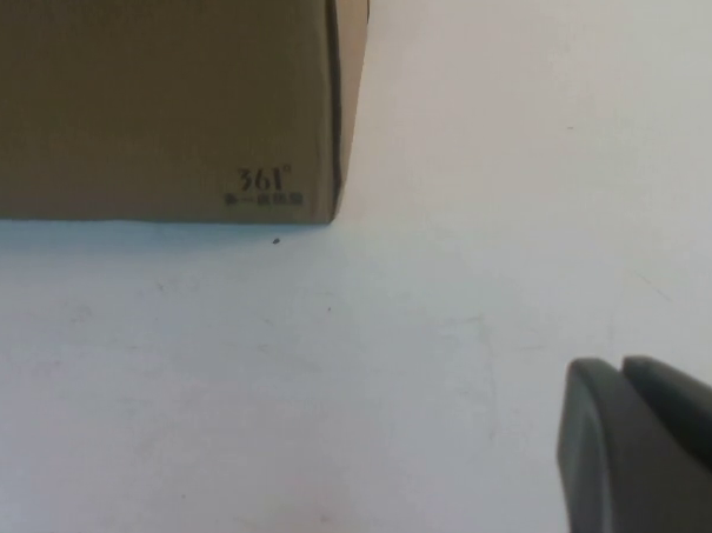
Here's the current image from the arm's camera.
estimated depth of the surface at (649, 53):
0.447 meters
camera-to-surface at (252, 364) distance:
0.277 meters
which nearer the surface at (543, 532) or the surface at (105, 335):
the surface at (543, 532)
